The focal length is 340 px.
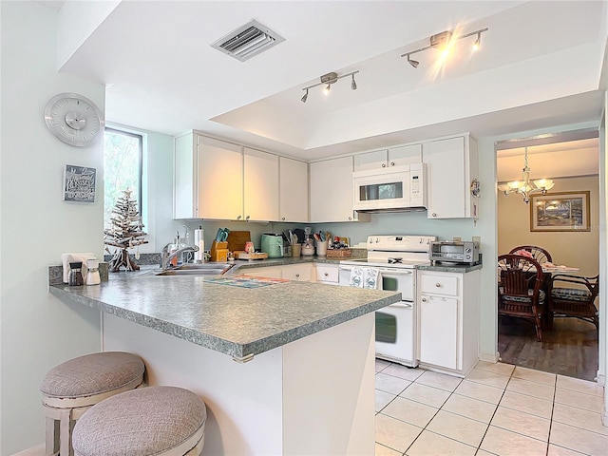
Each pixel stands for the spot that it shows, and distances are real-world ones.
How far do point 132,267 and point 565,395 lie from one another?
330 centimetres

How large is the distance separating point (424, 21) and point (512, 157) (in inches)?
188

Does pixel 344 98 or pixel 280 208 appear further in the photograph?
pixel 280 208

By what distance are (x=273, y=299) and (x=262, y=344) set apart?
1.74 ft

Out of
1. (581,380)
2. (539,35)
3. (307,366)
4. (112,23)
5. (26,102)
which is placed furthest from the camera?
(581,380)

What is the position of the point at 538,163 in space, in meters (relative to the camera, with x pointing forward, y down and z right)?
(5.55, -1.03, 3.77)

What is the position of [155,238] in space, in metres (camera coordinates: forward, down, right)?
(3.09, 0.10, -1.33)

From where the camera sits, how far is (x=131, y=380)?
145 centimetres

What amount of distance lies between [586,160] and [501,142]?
3192 millimetres

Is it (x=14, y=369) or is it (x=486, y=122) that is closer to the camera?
(x=14, y=369)

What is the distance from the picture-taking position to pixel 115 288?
1739 millimetres

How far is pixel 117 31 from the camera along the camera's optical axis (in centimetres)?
157

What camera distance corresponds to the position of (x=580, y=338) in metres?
3.90

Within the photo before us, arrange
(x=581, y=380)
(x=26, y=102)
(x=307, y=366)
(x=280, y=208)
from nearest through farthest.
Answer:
(x=307, y=366) < (x=26, y=102) < (x=581, y=380) < (x=280, y=208)

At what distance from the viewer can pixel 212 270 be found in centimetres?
279

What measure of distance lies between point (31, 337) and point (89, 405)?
779 mm

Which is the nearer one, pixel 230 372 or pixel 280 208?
pixel 230 372

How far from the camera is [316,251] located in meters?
4.26

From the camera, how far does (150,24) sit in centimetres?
152

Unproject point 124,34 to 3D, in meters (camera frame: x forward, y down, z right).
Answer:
(1.59, -0.89, -0.83)

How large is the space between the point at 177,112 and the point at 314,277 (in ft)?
6.91

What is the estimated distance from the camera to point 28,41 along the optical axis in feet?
5.98

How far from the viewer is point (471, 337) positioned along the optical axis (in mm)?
3053
